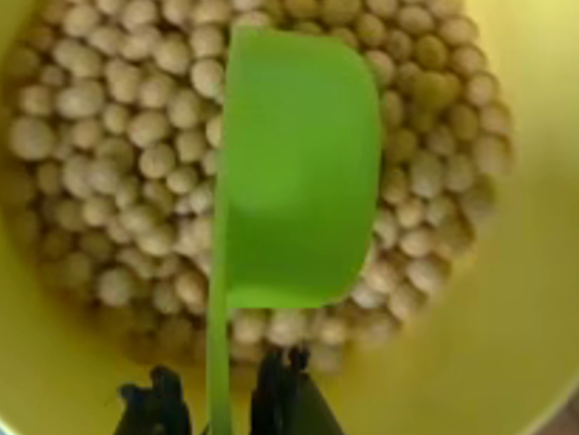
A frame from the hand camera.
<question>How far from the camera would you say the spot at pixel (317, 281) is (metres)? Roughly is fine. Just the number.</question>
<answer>0.13</answer>
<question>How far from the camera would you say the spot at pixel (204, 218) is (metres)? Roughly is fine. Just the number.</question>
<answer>0.17</answer>
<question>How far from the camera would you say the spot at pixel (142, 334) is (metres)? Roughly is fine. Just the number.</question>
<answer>0.17</answer>
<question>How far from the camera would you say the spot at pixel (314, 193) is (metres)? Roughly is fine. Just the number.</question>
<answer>0.13</answer>
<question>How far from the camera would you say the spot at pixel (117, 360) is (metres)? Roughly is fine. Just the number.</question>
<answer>0.17</answer>
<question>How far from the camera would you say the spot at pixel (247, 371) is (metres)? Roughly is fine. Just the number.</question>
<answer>0.17</answer>
